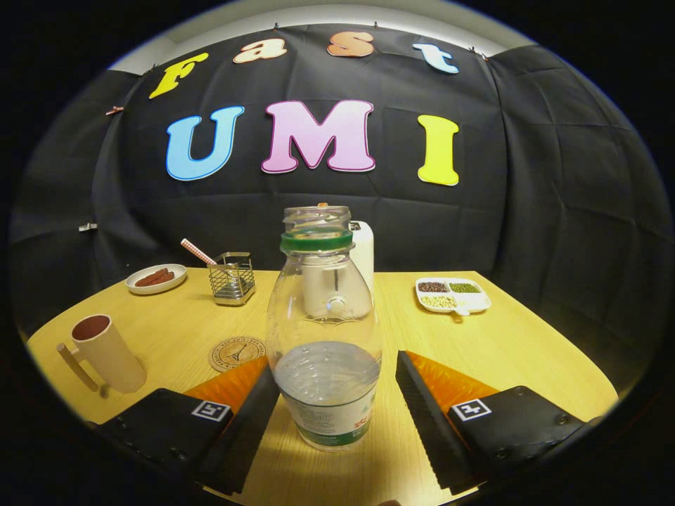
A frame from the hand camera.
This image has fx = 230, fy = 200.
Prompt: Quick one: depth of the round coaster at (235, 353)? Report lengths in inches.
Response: Approx. 10.7 inches

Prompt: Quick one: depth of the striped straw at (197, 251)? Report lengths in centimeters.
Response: Approx. 38.9 centimeters

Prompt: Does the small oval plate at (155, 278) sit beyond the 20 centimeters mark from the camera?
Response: Yes

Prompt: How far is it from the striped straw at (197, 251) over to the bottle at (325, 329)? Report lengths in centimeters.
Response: Approx. 39.7 centimeters

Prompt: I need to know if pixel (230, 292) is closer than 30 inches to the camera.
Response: Yes

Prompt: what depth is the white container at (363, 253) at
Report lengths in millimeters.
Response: Approx. 356 millimeters

